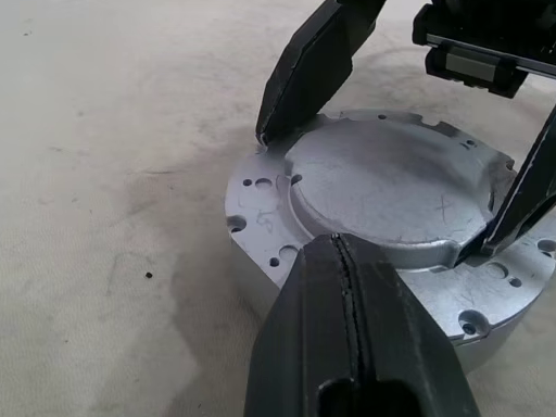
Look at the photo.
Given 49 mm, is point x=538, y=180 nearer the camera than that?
No.
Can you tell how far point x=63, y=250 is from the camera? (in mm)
142 mm.
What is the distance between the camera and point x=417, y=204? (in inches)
4.7 in.
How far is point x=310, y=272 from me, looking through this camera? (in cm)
7.7 cm.
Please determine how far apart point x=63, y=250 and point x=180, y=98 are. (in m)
0.095 m.
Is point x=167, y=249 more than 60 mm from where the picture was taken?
Yes.
